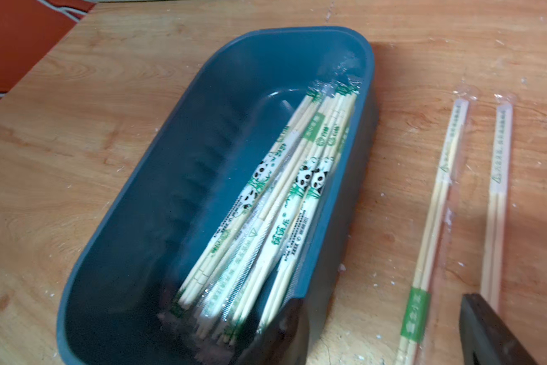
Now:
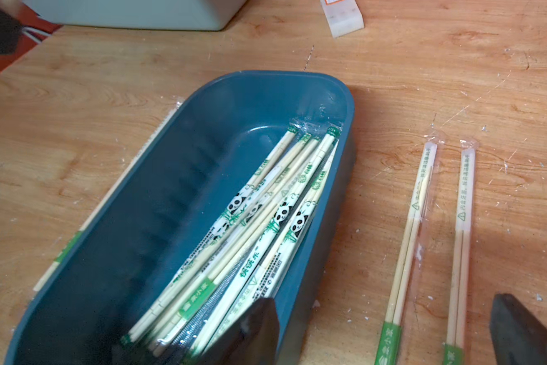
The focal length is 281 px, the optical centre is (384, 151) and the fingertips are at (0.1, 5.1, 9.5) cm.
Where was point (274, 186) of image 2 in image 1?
[295, 150]
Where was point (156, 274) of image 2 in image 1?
[190, 236]
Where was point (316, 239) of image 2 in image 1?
[333, 208]
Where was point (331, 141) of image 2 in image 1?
[351, 100]
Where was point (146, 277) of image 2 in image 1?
[180, 239]
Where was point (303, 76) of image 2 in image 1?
[320, 31]
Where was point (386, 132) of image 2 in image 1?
[412, 90]
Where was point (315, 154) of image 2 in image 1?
[333, 115]
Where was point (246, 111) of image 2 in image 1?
[265, 74]
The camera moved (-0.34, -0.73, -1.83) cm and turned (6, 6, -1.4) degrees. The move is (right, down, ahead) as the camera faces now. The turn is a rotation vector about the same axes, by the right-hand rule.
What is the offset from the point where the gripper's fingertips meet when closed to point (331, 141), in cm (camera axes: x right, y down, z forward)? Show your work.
Same point in image 1: (351, 100)
Lens distortion: small, but non-square pixels can throw off triangulation
Depth ≈ 28.0 cm
Right of the camera = (x - centre x) · depth / focal length = (331 - 384) · 28.0 / 281 = -5.3 cm
Down from the camera = (y - centre y) · depth / focal length = (141 - 151) · 28.0 / 281 = -1.0 cm
Offset = (right, down, depth) - fingertips = (-5.3, -1.0, 28.0) - (0.1, 5.1, 9.5) = (-5.4, -6.1, 18.5) cm
Between the fingers? no
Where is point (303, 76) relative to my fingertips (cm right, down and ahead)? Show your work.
Same point in image 1: (320, 31)
Lens distortion: small, but non-square pixels can throw off triangulation
Depth ≈ 25.9 cm
Right of the camera ≈ -7.5 cm
Down from the camera ≈ -6.4 cm
Offset = (right, down, depth) - fingertips = (-7.5, -6.4, 25.9) - (0.1, 5.1, 9.5) = (-7.6, -11.5, 16.4) cm
Between the fingers? no
